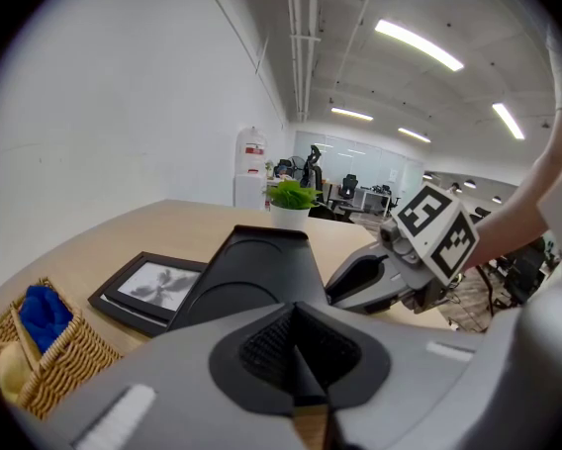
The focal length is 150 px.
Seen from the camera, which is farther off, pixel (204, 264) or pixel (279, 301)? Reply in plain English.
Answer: Pixel (204, 264), I'd say.
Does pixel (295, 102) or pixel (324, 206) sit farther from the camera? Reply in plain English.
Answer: Pixel (295, 102) is farther.
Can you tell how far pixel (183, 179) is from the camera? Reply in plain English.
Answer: Depth: 80.5 cm.
